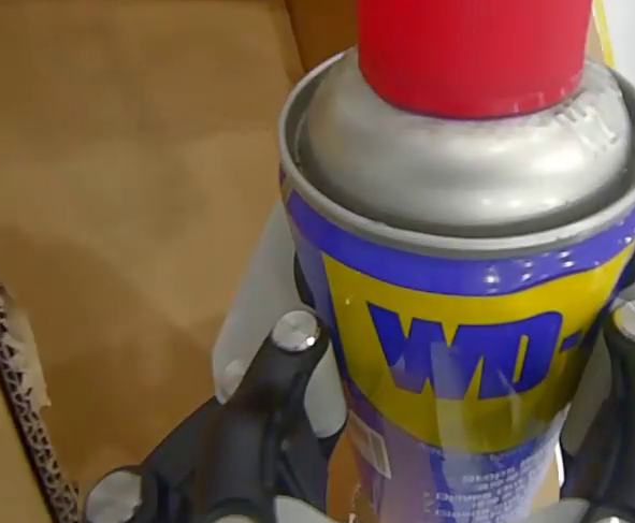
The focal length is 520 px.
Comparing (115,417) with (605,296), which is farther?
(115,417)

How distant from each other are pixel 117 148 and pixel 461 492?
28.5cm

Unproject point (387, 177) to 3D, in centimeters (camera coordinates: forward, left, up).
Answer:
(7.4, -0.9, 1.2)

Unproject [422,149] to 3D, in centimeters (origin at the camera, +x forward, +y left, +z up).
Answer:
(7.1, -1.4, 1.5)

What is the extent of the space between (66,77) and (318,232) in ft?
0.944

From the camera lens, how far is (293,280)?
106 mm

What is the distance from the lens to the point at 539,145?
0.068 meters

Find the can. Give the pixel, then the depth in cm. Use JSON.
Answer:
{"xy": [466, 169], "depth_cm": 6.9}

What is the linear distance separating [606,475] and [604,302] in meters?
0.029

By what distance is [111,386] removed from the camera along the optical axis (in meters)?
0.327

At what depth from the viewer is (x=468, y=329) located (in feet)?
0.261

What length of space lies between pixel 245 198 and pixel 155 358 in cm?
11.2

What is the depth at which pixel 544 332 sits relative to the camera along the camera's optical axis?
80 millimetres

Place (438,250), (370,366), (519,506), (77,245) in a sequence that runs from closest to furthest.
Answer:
(438,250) < (370,366) < (519,506) < (77,245)

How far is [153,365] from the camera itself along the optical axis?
0.338m

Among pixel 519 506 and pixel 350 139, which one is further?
pixel 519 506

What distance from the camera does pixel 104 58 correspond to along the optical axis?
32.3 centimetres

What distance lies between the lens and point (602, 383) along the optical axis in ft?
0.266
